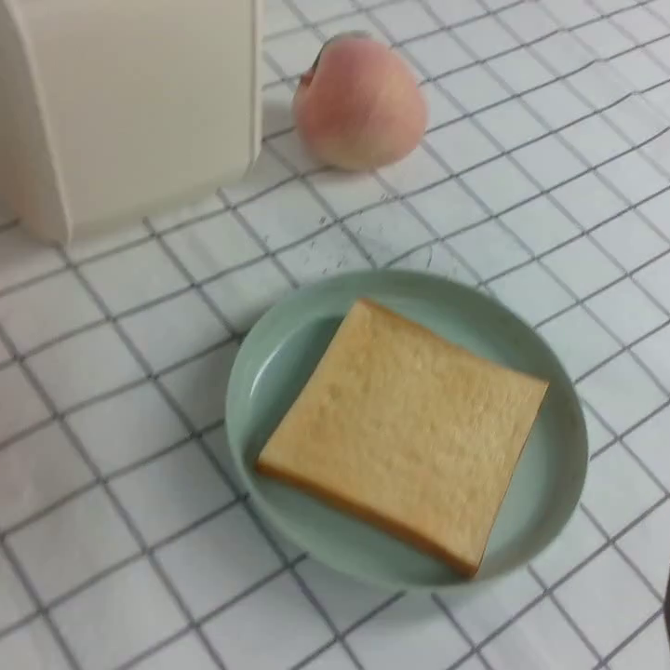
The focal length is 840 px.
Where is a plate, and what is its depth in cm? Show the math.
Location: (283, 347)
Endpoints: (227, 430), (584, 430)
Span in pixels = 584 - 227 = 357 px
Physical span ≈ 18.6 cm
Depth = focal length · physical span / span in pixels = 840 · 18.6 / 357 = 43.8 cm
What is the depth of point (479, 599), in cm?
40.2
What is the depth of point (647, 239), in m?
0.57
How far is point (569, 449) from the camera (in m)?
0.44
